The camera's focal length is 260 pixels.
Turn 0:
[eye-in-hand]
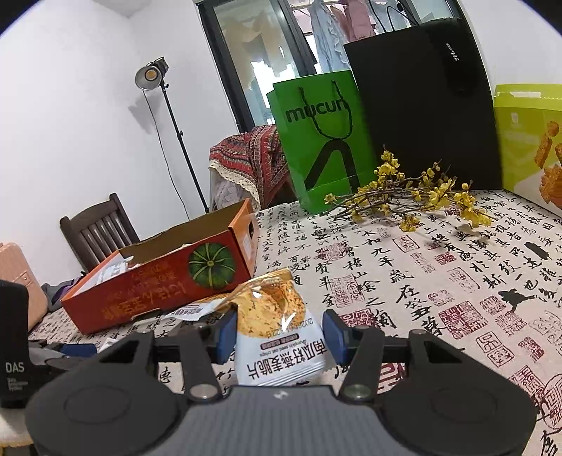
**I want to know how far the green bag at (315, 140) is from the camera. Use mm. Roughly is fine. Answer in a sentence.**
The distance between the lens and the green bag at (315, 140) is 457 mm.

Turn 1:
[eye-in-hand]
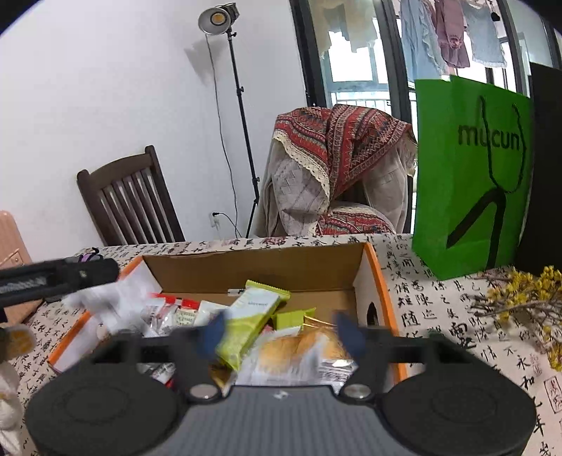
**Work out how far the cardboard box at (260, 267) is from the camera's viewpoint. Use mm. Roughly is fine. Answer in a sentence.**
The cardboard box at (260, 267) has a depth from the camera of 340 mm.

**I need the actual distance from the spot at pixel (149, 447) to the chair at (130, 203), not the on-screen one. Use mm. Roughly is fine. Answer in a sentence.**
Between the spot at pixel (149, 447) and the chair at (130, 203), the distance is 1010 mm.

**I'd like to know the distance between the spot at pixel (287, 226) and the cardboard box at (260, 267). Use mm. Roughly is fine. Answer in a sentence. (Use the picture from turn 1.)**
The segment joining the spot at pixel (287, 226) and the cardboard box at (260, 267) has a length of 589 mm.

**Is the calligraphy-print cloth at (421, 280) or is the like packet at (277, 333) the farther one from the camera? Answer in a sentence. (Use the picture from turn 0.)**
Seen from the camera, of the calligraphy-print cloth at (421, 280) and the like packet at (277, 333) the further one is the calligraphy-print cloth.

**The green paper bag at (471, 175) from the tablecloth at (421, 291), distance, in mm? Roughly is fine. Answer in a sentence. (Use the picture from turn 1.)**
The direct distance between the green paper bag at (471, 175) and the tablecloth at (421, 291) works out to 164 mm.

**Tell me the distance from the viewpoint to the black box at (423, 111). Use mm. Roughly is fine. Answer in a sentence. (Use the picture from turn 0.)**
In camera coordinates, the black box at (423, 111) has a depth of 362 mm.

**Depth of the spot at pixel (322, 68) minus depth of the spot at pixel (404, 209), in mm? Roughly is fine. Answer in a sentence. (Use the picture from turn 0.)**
The spot at pixel (322, 68) sits deeper in the scene than the spot at pixel (404, 209), by 1695 mm.

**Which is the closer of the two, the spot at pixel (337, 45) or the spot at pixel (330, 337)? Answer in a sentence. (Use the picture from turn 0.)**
Checking the spot at pixel (337, 45) against the spot at pixel (330, 337), the one with less depth is the spot at pixel (330, 337).

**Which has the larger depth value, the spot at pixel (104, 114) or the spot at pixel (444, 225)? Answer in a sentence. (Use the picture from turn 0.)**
Between the spot at pixel (444, 225) and the spot at pixel (104, 114), the one that lies farther from the camera is the spot at pixel (104, 114).

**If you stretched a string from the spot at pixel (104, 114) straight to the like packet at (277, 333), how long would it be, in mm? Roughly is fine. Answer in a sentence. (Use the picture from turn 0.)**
In the real scene, the spot at pixel (104, 114) and the like packet at (277, 333) are separated by 1650 mm, point to point.

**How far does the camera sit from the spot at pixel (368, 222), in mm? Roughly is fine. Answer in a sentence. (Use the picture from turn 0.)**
The spot at pixel (368, 222) is at a depth of 394 mm.

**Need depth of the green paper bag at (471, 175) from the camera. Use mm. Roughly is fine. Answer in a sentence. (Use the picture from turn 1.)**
From where the picture was taken, the green paper bag at (471, 175) is about 244 mm away.

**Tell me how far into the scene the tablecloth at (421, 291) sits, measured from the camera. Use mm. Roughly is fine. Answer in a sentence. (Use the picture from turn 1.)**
The distance from the camera to the tablecloth at (421, 291) is 308 mm.

